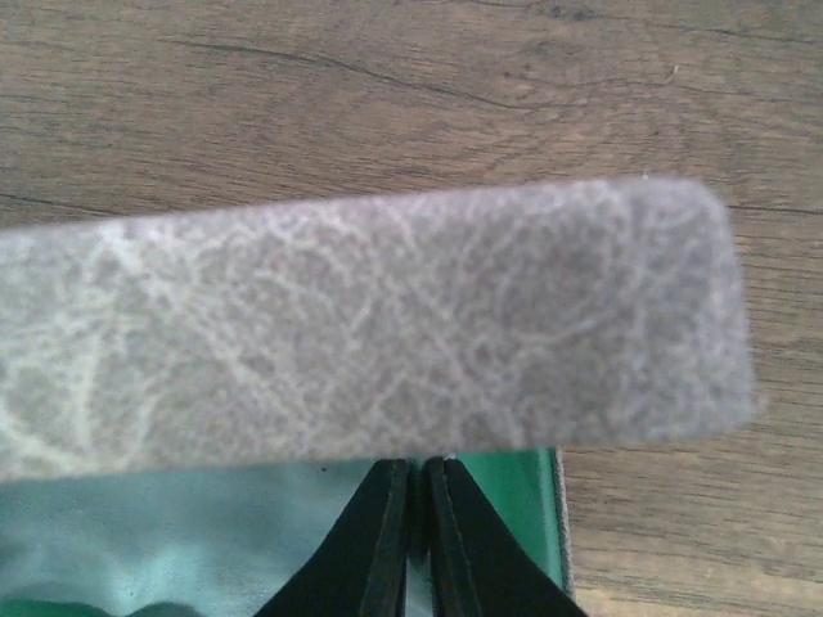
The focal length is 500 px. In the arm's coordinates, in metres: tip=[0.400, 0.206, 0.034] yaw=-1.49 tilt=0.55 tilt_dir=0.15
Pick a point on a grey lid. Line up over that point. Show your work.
Grey lid: pixel (374, 334)
Spot straight below the gripper: (417, 489)
Gap right in the picture: about 0.000 m
Gap up in the picture: about 0.025 m
Picture right, in the arm's axes = (cos(yaw), sin(yaw)) = (cos(-1.49), sin(-1.49)) = (0.081, -0.997)
Picture up, in the arm's axes = (-sin(yaw), cos(yaw)) = (0.997, 0.081)
Move = gap right * picture right + gap up * picture up = 0.000 * (0.081, -0.997) + 0.025 * (0.997, 0.081) = (0.025, 0.002) m
Goal = tip + move = (0.400, 0.206) + (0.025, 0.002) = (0.425, 0.208) m
Distance to move = sqrt(0.025^2 + 0.002^2) = 0.025 m
Already lined up (within 0.02 m)? 0.025 >= 0.02, so no
